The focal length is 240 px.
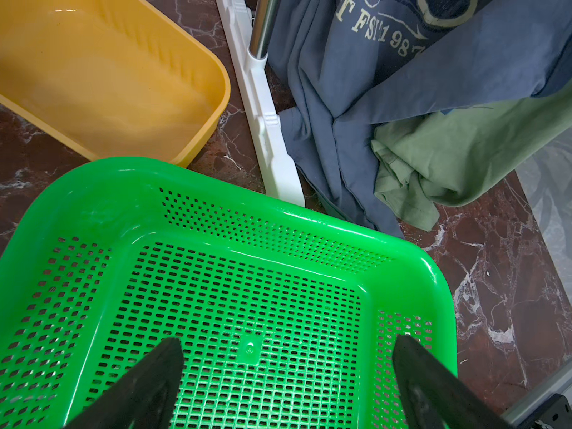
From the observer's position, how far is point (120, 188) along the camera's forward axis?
0.635 ft

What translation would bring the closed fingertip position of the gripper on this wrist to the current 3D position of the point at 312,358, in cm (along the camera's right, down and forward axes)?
(3.1, 10.8, 18.9)

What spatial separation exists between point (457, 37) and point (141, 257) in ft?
1.18

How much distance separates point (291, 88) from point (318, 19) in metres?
0.07

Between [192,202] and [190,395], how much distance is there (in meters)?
0.18

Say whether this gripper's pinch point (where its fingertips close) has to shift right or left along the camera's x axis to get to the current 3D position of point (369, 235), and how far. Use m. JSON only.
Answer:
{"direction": "right", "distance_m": 0.081}

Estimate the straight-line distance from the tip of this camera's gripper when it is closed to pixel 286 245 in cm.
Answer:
17.1

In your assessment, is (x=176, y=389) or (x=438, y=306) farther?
(x=438, y=306)

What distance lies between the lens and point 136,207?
0.22m

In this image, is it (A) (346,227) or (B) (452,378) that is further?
(A) (346,227)

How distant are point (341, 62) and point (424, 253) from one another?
8.34 inches

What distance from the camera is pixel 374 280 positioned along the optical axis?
30.7cm

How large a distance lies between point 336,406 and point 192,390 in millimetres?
164

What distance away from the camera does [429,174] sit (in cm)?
30.4

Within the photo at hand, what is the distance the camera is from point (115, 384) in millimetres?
71

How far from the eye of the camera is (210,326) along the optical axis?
10.15 inches

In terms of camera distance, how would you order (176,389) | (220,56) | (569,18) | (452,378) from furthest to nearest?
1. (220,56)
2. (569,18)
3. (176,389)
4. (452,378)

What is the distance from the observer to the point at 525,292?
1.434ft

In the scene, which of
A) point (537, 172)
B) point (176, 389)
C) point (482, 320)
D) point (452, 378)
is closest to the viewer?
point (452, 378)

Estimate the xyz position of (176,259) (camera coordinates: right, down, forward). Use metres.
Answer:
(-0.119, 0.045, 0.263)

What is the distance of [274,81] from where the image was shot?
1.207ft

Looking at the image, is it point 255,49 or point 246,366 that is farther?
point 255,49

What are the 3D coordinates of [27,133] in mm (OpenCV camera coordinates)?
(-269, -79, 251)

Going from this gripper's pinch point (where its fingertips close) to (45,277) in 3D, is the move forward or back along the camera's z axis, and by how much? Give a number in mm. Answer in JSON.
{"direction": "forward", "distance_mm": 71}

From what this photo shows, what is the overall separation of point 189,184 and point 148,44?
0.22m

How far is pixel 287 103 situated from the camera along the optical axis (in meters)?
0.37

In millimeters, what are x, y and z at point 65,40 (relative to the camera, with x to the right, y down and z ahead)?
(-255, -188, 279)
